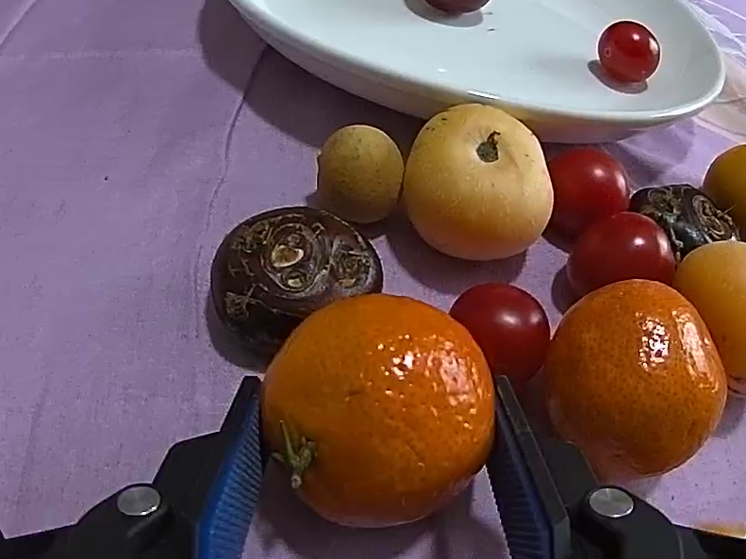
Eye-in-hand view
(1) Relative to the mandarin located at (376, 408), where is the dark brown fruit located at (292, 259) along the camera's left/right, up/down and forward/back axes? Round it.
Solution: Left 2 centimetres; up 2 centimetres; forward 5 centimetres.
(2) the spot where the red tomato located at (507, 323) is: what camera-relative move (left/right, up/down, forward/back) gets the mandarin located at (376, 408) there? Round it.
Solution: Right 3 centimetres; up 1 centimetre; forward 4 centimetres.
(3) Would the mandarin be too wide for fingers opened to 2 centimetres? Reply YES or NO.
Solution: YES.
